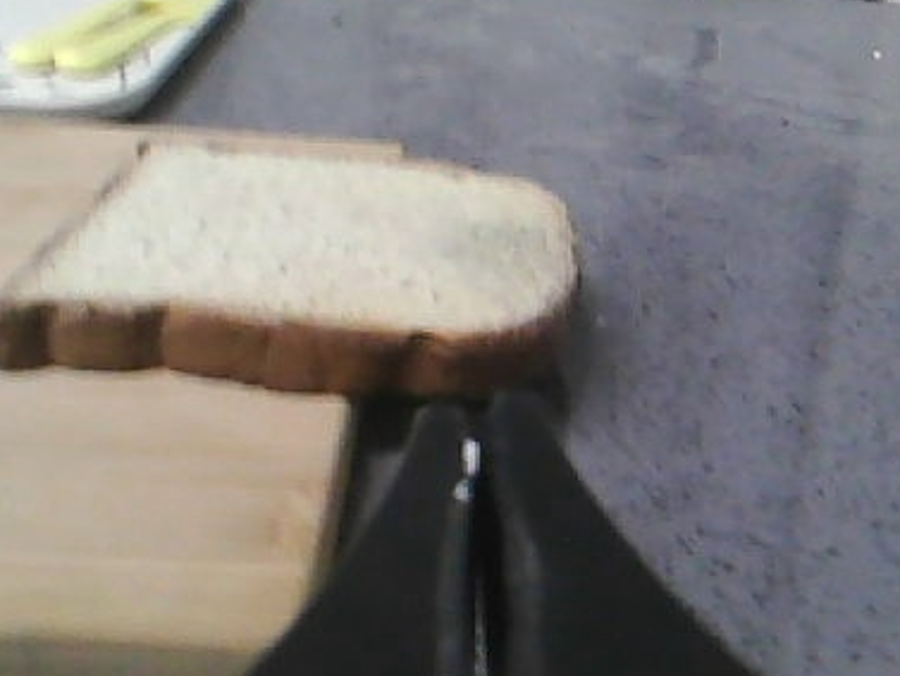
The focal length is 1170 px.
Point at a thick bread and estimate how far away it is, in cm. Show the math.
Position in the image: (301, 275)
Edge pixels: (36, 253), (574, 291)
Size in the image = √((574 − 36)² + (291 − 253)²) = 539 px
True size ≈ 13.8 cm
Distance = focal length × true size ÷ size in the image = 1170 × 13.8 ÷ 539 = 30.0 cm
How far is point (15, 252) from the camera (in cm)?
34.1
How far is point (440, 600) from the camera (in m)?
0.079
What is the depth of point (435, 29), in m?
0.643
